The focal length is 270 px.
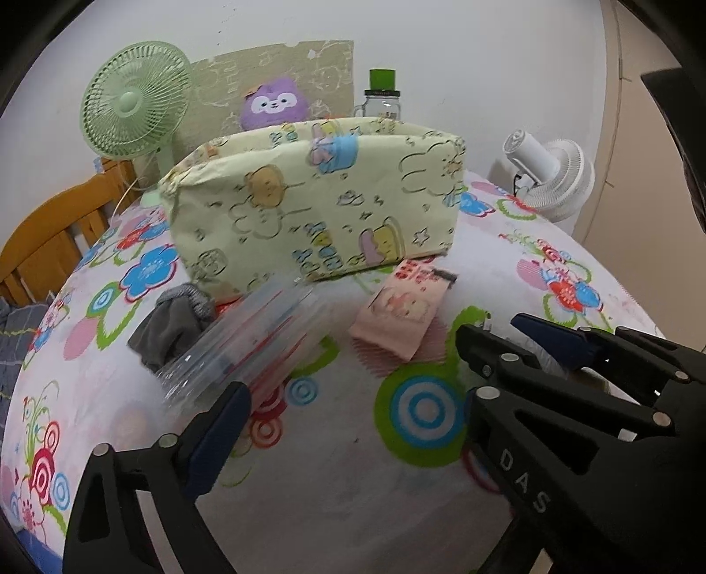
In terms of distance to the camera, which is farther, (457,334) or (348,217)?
(348,217)

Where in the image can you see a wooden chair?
(53, 230)

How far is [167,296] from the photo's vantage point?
0.132 m

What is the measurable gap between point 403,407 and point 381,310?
0.192 feet

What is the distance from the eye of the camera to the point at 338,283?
0.627ft

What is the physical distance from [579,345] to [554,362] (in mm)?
25

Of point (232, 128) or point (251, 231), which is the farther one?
point (232, 128)

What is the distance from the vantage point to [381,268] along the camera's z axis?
20.3 centimetres

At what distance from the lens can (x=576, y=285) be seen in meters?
0.190

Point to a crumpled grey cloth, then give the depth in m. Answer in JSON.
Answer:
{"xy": [172, 322], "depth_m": 0.117}

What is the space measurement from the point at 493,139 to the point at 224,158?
2.736 ft

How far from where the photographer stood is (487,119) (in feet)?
1.910

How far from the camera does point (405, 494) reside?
0.095 metres

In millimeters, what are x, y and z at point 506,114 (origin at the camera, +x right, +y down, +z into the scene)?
(458, -591, 571)

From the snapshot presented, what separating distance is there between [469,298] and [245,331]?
14.5 cm

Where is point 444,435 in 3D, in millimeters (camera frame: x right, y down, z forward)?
(42, 59, 113)

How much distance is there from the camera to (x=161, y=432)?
0.109 metres

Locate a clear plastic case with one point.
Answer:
[247,348]

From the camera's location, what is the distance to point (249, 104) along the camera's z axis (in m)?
0.395

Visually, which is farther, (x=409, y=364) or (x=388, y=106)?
(x=388, y=106)
